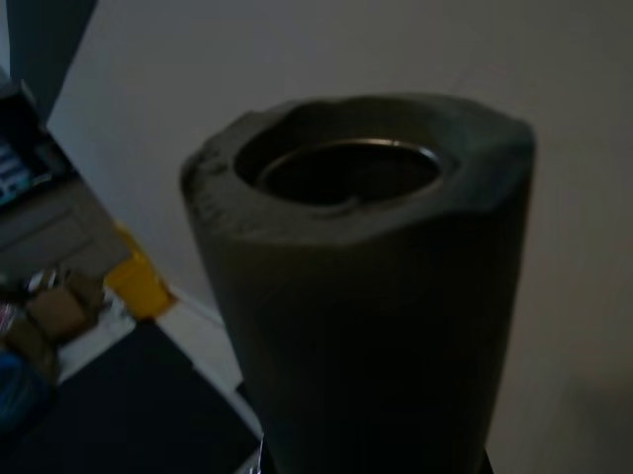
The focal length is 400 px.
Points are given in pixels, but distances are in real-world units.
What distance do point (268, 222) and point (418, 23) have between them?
0.287 metres

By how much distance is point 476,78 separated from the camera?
291 millimetres

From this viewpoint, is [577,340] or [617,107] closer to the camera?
[617,107]

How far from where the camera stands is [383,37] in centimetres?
32.4

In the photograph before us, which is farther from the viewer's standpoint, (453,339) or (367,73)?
(367,73)

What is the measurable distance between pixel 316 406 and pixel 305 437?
0.033 feet

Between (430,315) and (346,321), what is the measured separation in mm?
15

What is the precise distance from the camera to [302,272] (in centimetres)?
6.5

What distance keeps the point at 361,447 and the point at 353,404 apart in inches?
0.48

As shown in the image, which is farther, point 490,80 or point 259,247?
point 490,80

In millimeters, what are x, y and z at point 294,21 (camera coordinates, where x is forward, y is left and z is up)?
(380, 21, 198)

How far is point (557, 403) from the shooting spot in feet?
1.470

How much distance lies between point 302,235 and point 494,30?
0.267 meters

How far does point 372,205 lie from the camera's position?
0.245ft

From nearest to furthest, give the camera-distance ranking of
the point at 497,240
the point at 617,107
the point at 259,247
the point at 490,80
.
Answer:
the point at 259,247 < the point at 497,240 < the point at 617,107 < the point at 490,80

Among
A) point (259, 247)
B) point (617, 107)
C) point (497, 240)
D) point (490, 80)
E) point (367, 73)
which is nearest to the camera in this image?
point (259, 247)

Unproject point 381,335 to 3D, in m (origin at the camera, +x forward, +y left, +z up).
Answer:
(0.070, -0.011, -0.018)

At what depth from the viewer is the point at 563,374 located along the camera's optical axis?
41.2 centimetres

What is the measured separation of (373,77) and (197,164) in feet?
0.992

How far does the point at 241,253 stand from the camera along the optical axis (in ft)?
0.221

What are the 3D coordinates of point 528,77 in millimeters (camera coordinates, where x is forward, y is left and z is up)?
(267, -141, 102)

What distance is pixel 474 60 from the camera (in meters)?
0.285

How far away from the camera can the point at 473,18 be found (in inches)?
10.59
